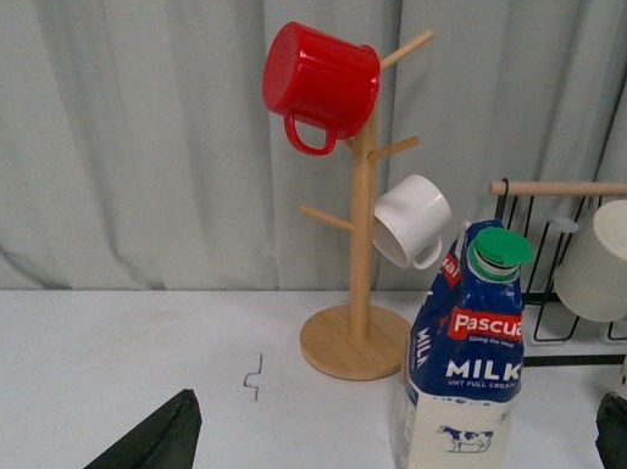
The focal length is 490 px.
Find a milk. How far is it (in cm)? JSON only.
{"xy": [461, 361], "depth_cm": 29.5}
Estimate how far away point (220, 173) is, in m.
0.52
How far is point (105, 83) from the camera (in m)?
0.47
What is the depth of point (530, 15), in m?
0.45
